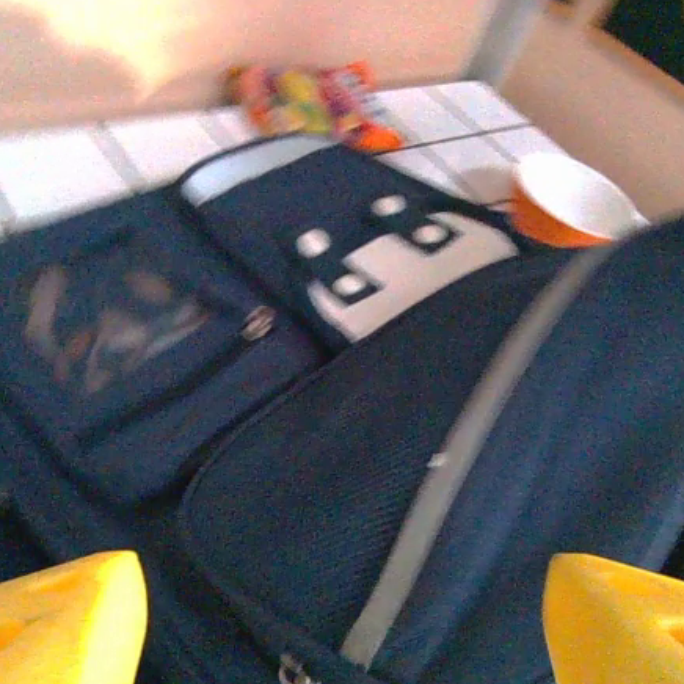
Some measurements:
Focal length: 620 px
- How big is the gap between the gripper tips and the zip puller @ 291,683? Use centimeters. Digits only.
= 10.5
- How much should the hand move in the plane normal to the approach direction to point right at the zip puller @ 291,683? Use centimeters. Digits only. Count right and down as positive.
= (-1.4, 9.2)
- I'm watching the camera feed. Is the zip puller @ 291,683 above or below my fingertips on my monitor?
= below
